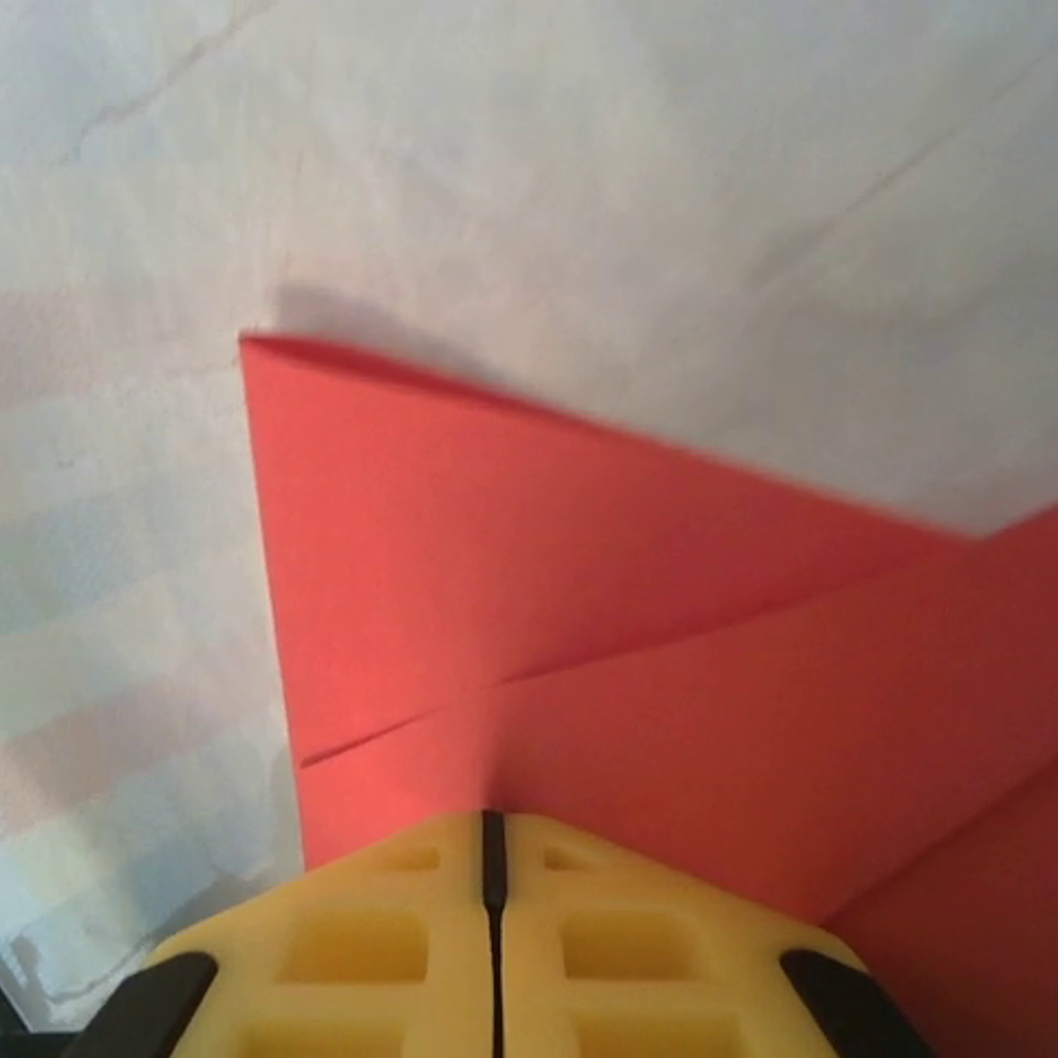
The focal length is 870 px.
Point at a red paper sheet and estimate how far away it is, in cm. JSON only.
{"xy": [785, 754], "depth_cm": 6.5}
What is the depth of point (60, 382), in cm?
14.1
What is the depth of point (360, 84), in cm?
7.4
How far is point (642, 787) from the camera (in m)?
0.076
